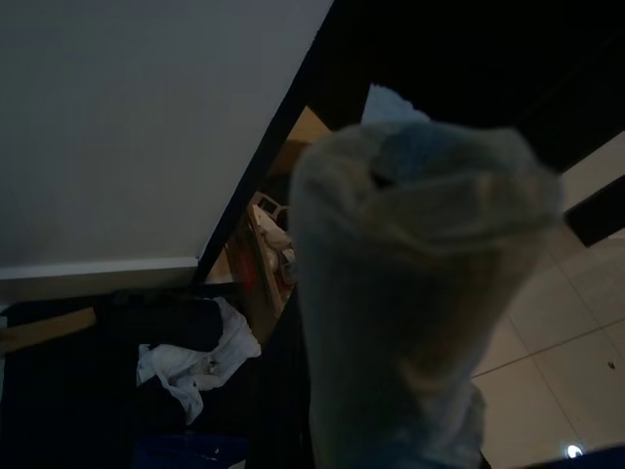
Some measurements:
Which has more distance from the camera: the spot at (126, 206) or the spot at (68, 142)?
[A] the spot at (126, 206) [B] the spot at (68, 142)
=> [A]
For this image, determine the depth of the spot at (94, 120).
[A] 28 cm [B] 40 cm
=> [B]
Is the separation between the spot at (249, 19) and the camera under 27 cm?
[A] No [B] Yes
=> [A]
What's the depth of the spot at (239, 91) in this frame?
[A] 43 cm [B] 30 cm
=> [A]
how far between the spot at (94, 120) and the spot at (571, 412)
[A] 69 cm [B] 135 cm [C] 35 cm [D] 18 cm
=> [B]
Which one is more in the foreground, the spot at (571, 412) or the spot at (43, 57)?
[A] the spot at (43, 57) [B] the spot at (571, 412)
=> [A]
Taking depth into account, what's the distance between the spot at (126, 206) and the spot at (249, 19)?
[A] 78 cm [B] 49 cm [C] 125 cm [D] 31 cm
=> [D]
